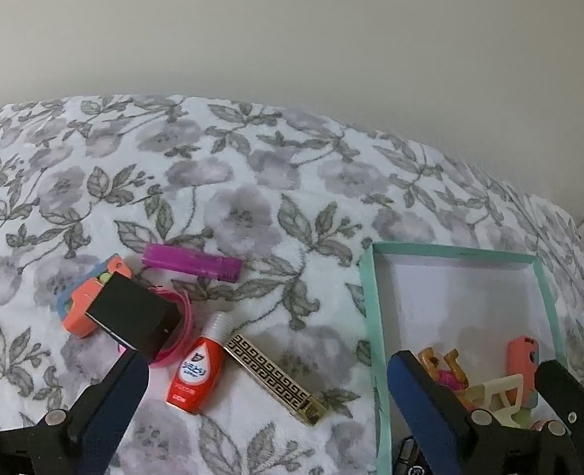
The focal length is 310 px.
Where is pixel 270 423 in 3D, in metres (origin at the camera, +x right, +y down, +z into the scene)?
(-0.013, 0.124, 0.180)

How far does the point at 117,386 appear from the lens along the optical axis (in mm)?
74

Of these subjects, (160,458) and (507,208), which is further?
(507,208)

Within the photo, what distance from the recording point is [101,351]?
185 millimetres

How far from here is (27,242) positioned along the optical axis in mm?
222

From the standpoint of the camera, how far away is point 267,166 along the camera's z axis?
31.1cm

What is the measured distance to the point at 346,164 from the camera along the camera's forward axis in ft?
1.083

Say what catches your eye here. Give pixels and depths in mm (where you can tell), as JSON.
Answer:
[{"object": "pink band", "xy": [179, 324]}, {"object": "red bottle", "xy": [195, 371], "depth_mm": 175}, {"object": "black block", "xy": [131, 315], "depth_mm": 164}, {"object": "purple tube", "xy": [191, 263], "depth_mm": 229}, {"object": "bed", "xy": [216, 204], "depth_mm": 268}, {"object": "gold patterned bar", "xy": [276, 377], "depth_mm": 181}]

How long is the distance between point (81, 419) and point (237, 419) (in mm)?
143

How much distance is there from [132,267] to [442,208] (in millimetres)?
321

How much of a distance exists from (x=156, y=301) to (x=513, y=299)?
0.338 m

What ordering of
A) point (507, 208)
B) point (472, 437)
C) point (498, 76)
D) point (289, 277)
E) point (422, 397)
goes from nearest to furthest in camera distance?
point (472, 437) → point (422, 397) → point (289, 277) → point (498, 76) → point (507, 208)

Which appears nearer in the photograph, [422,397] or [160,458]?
[422,397]

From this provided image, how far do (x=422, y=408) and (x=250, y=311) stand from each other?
0.531ft

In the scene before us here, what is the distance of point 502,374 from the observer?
0.218m

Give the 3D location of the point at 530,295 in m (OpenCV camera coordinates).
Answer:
(0.278, 0.057, 0.274)

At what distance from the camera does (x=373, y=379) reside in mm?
207

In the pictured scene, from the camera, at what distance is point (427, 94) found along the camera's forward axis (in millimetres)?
345
